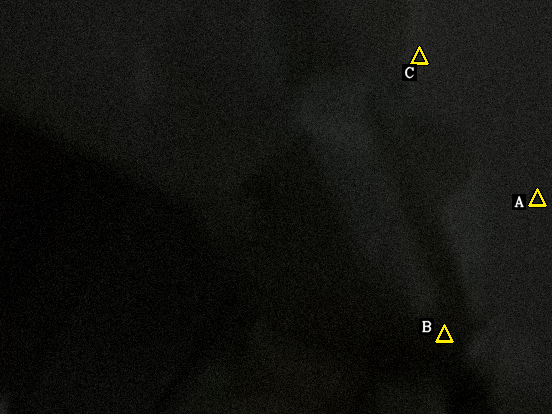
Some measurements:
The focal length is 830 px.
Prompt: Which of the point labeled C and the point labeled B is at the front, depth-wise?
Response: the point labeled B

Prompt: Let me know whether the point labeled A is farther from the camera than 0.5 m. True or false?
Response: false

